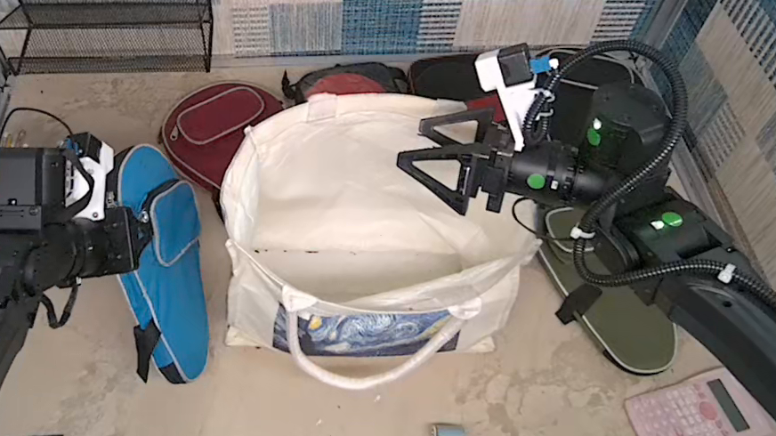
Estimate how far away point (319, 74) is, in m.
1.179
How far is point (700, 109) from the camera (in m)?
1.118
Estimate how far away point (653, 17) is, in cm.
119.6
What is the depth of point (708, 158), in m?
1.095
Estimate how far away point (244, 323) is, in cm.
83.0
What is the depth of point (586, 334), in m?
0.900
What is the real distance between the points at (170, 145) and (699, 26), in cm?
88.5
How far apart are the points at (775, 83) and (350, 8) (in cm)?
64.2
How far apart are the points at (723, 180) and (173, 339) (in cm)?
87.1
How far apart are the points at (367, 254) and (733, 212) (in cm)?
57.5
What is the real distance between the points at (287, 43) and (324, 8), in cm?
10.0
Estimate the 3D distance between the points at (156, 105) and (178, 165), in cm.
16.2
